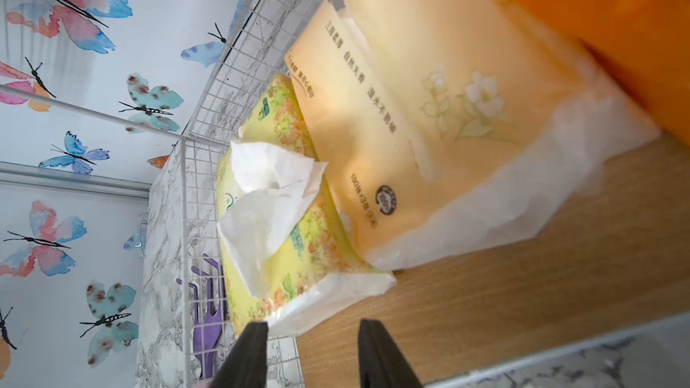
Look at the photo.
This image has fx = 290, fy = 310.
**Question:** Sliding the peach pack seen at <428, 118> straight sideways in the image until it meets the yellow-green pack seen at <293, 260>, which direction would it travel: right or left?
**Answer:** Left

**Question:** Once the picture is given a quarter turn to the right, is the orange pack seen at <609, 5> positioned lower or higher than the yellow-green pack seen at <293, 260>?
**Answer:** Lower

**Question:** To bring the camera into contact with one of the orange pack seen at <609, 5> or the loose tissue seen at <269, 194>, which needs less travel?
**Answer:** The orange pack

**Question:** If the yellow-green pack seen at <293, 260> and the orange pack seen at <609, 5> swapped places, would the yellow-green pack seen at <293, 260> end up closer to the camera than it is now?
**Answer:** Yes

**Question:** Assuming grippers parked at each side edge of the image and the closer one picks things up, will the right gripper pick up the bottom board seen at <563, 277>?
**Answer:** Yes

